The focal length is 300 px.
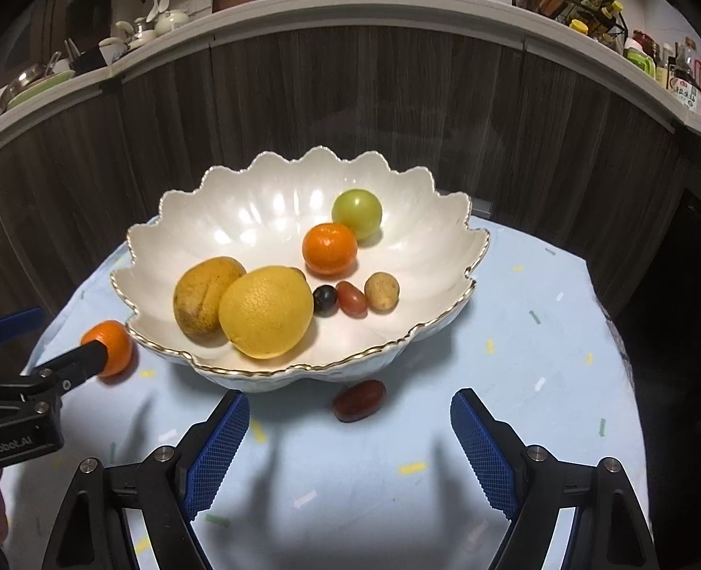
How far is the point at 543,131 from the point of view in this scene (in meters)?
0.38

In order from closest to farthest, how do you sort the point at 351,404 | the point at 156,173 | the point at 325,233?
1. the point at 351,404
2. the point at 325,233
3. the point at 156,173

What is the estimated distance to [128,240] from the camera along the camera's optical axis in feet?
0.62

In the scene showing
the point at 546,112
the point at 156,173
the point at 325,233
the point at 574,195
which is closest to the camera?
the point at 325,233

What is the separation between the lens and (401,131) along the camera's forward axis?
0.48 metres

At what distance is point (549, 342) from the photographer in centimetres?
20.0

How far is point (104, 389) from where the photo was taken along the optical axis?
0.16m

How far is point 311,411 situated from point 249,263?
153mm

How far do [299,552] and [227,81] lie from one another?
71.0 cm

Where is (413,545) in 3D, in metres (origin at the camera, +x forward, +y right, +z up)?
(0.104, 0.033, -0.130)

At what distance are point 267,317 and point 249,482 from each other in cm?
9.4

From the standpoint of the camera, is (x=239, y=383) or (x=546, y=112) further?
(x=546, y=112)

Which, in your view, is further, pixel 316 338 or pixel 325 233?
pixel 325 233

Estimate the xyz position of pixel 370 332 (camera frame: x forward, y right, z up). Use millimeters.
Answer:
(202, 14, -33)

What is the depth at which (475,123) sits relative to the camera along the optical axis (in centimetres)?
42.5

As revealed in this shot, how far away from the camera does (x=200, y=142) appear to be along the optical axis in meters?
0.58

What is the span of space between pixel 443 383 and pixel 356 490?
0.291ft

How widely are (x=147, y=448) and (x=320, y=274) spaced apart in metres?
0.19

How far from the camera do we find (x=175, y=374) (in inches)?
6.92

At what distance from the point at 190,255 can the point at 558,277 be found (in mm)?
367

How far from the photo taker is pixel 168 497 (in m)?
0.05

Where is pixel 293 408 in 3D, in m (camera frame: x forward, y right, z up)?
(0.166, -0.035, -0.074)

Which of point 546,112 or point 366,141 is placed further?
point 366,141
